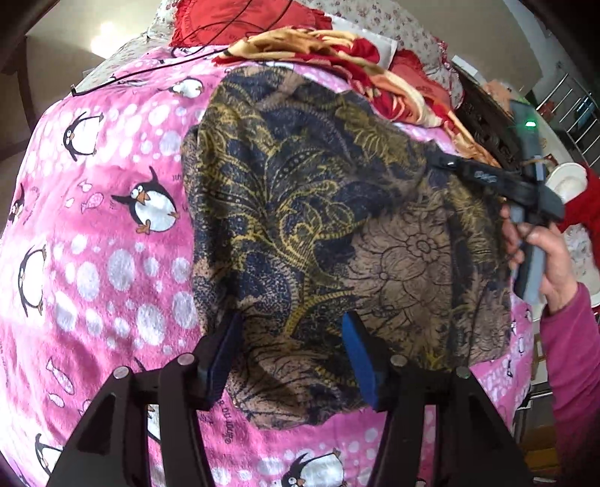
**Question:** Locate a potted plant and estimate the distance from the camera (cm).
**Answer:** Potted plant not visible

